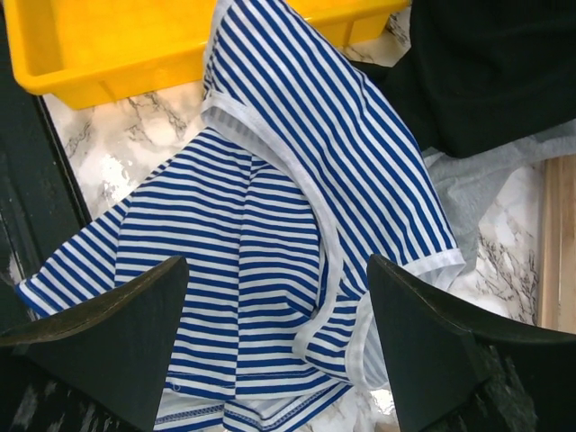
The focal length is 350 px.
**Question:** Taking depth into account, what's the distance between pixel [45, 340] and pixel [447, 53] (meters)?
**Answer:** 0.296 meters

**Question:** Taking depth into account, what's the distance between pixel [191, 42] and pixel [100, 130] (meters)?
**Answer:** 0.131 meters

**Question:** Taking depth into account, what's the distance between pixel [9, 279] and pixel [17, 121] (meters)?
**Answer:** 0.161 meters

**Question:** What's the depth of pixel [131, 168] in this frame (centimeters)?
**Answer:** 34.6 centimeters

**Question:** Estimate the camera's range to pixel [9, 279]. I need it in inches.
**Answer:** 12.3 inches

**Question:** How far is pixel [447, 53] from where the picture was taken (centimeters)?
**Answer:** 26.3 centimeters

